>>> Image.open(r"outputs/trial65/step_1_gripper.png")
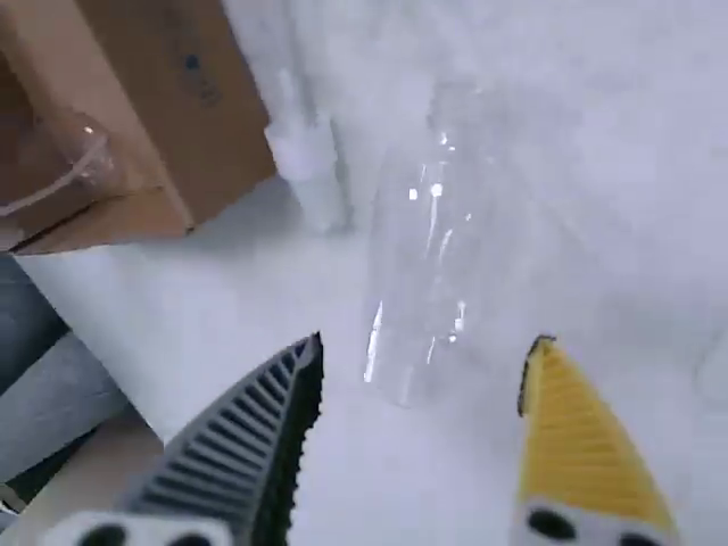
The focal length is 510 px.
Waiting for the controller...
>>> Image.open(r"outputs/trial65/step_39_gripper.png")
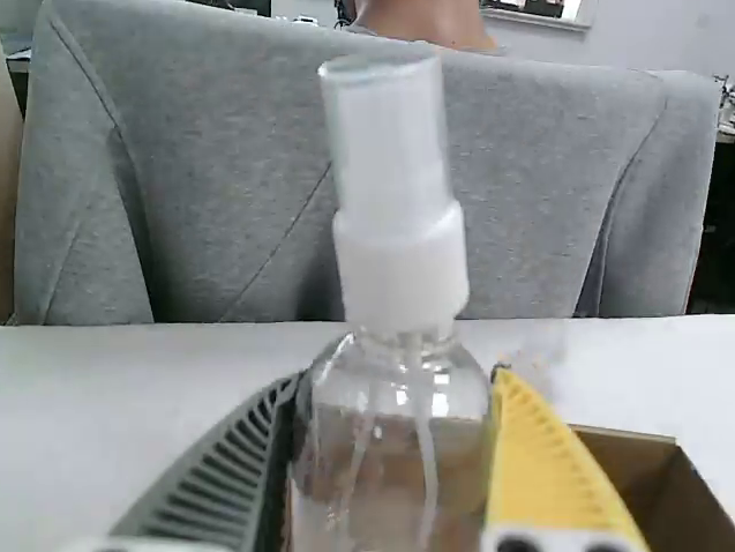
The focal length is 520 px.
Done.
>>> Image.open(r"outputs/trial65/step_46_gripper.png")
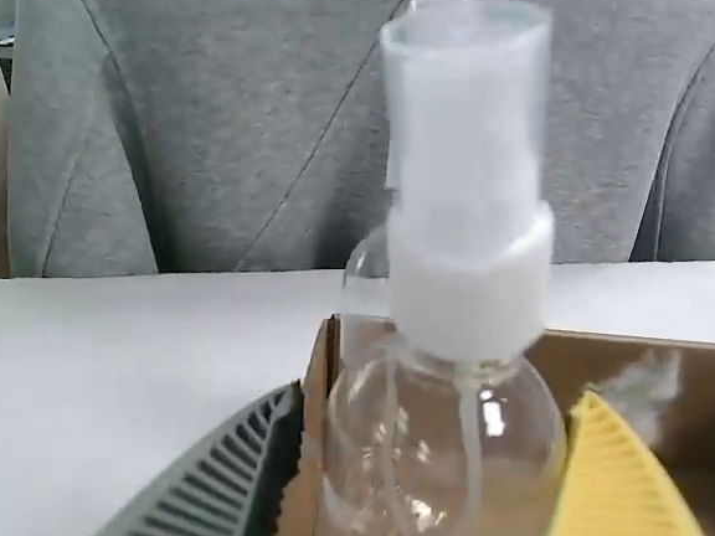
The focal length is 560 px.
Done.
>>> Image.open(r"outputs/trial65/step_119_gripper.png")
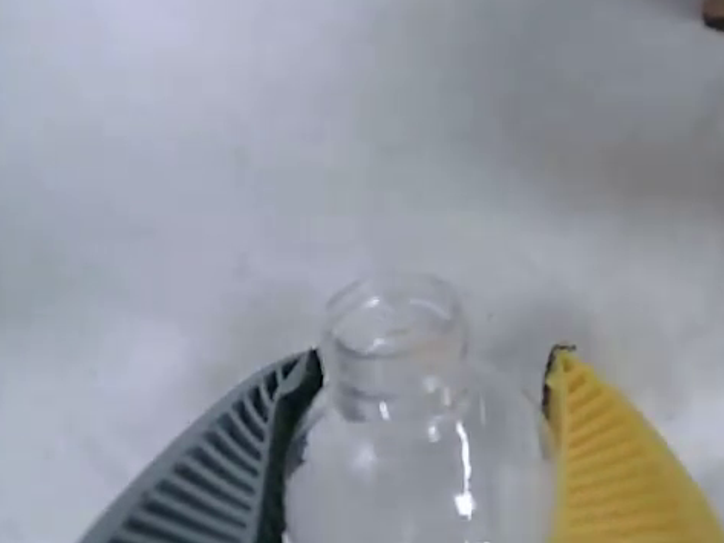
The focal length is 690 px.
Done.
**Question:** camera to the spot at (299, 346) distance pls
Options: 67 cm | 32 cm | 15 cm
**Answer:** 15 cm

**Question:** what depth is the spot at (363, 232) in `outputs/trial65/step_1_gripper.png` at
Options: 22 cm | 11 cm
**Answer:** 22 cm

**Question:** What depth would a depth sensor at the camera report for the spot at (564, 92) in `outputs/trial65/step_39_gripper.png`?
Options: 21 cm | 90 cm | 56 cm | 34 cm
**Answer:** 34 cm

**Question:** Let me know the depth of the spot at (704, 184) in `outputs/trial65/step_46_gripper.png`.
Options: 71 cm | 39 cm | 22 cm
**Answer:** 39 cm

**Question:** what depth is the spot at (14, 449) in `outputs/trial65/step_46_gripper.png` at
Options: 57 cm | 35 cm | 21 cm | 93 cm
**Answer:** 21 cm

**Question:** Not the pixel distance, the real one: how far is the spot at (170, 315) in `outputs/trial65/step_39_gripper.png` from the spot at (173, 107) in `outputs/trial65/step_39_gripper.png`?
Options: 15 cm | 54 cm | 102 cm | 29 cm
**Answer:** 15 cm

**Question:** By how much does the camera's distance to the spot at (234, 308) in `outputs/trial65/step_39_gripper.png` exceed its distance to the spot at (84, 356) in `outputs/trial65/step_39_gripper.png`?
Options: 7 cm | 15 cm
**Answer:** 7 cm

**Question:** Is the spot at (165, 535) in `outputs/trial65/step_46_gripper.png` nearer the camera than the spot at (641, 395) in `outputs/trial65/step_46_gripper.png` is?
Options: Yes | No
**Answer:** Yes

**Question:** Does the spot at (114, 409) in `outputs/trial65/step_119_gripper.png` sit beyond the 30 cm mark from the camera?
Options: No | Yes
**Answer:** No

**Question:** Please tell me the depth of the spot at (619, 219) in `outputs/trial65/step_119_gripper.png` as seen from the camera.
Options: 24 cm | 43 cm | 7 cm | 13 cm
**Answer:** 13 cm

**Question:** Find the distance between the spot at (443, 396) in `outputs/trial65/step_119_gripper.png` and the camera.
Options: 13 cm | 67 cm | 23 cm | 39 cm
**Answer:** 13 cm

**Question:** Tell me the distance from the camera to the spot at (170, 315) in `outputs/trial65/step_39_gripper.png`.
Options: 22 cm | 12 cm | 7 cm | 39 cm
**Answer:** 39 cm

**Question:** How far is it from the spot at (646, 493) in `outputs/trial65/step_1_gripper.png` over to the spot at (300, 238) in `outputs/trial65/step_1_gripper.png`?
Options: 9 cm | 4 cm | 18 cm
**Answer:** 18 cm

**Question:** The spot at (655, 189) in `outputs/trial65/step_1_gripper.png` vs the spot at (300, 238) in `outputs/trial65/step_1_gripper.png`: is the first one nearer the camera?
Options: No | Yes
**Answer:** Yes

